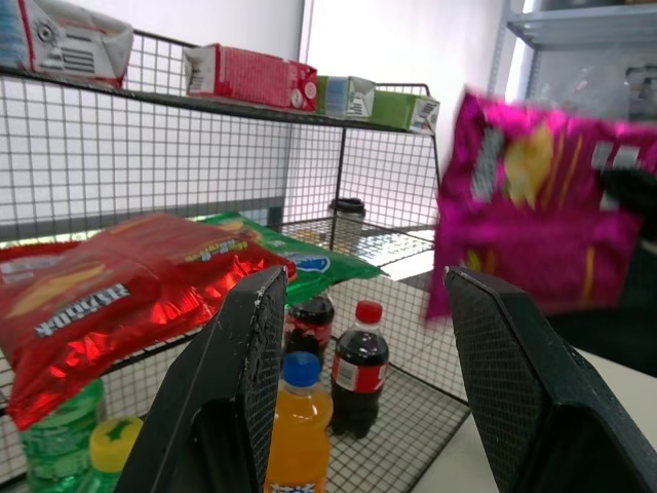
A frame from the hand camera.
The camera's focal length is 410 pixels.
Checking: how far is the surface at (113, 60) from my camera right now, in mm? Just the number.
280
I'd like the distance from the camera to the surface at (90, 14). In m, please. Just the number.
0.255
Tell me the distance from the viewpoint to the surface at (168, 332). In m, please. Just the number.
0.193
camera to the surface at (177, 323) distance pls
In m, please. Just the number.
0.198
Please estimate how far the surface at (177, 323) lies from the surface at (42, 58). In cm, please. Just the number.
18.5
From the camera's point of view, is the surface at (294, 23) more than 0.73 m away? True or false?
true
